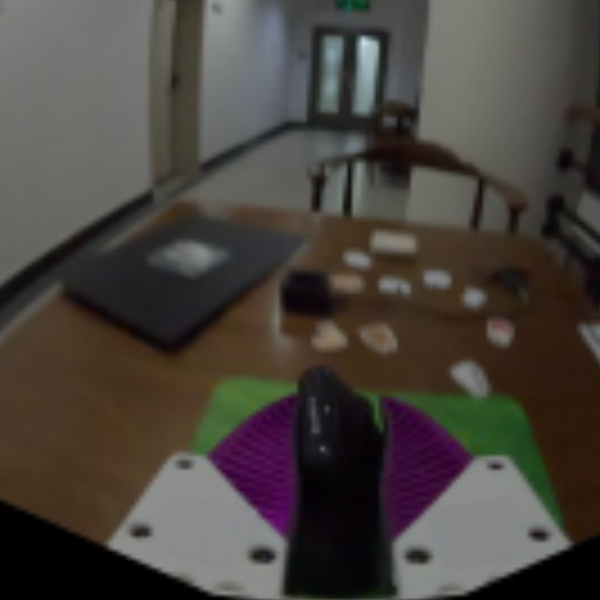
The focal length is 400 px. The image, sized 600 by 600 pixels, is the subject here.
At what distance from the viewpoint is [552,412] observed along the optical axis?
0.291 metres

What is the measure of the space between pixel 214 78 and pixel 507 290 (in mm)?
3929

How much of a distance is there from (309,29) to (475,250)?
6835mm

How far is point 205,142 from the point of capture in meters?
3.709

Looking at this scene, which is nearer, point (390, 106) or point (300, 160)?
point (390, 106)

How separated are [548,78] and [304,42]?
602.9 centimetres

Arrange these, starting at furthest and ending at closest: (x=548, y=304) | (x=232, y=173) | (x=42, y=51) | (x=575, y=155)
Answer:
(x=232, y=173)
(x=42, y=51)
(x=575, y=155)
(x=548, y=304)

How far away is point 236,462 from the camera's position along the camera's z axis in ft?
0.349

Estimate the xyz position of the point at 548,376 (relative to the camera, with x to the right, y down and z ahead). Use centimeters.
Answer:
(24.2, 8.4, 33.2)

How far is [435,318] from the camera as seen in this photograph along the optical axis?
428mm

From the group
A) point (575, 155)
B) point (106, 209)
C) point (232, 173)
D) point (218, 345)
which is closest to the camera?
point (218, 345)

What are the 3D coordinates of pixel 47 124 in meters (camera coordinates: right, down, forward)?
(-1.399, -0.877, 1.638)

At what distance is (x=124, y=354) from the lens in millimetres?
354

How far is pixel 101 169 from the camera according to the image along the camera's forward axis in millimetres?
2251

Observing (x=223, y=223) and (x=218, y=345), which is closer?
(x=218, y=345)

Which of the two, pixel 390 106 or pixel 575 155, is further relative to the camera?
pixel 390 106

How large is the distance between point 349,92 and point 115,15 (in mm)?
5200

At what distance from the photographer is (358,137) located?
20.155 ft

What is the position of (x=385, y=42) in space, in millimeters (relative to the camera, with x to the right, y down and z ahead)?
(1395, -4367, 5604)

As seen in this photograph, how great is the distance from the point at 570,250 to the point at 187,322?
1.418 metres

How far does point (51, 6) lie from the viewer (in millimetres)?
1260

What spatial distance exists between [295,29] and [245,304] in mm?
7022

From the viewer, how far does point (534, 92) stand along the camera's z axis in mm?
1131
